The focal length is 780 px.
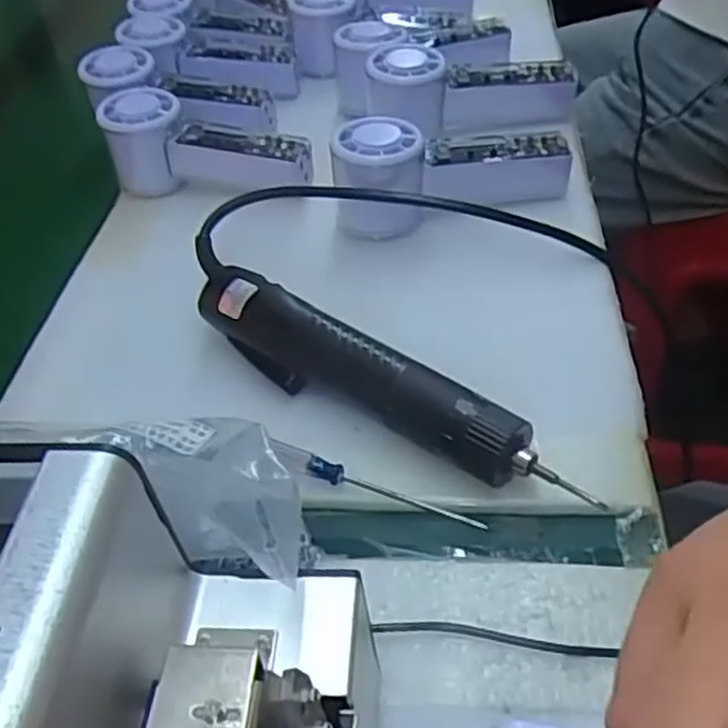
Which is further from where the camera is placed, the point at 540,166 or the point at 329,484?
the point at 540,166

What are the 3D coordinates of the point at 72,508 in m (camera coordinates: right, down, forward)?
(-0.074, 0.036, 0.196)

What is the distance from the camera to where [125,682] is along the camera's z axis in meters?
0.228

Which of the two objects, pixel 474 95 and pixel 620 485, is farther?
pixel 474 95

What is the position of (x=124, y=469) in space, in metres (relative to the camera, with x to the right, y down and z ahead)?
(-0.065, 0.029, 0.211)

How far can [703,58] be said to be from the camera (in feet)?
2.501

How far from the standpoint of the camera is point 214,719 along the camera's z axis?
7.80 inches

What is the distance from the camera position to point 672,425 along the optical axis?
1104 millimetres

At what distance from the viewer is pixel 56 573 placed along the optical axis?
184 mm

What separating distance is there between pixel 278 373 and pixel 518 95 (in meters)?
0.306

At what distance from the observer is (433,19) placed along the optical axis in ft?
2.189

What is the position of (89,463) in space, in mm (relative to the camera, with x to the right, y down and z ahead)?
(-73, 26, 207)

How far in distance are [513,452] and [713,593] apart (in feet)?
0.584

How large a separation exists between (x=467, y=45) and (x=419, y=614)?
1.606ft

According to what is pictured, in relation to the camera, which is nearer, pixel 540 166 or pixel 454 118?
pixel 540 166

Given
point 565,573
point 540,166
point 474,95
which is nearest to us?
point 565,573

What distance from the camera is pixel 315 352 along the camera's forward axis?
39.4 cm

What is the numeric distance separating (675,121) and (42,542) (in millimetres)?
759

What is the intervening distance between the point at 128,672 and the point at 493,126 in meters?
0.481

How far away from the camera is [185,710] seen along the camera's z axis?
7.88 inches

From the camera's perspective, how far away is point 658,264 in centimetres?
88.4

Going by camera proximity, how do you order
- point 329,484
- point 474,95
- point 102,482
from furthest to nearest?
point 474,95 → point 329,484 → point 102,482

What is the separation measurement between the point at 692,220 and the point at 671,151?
9.5 cm
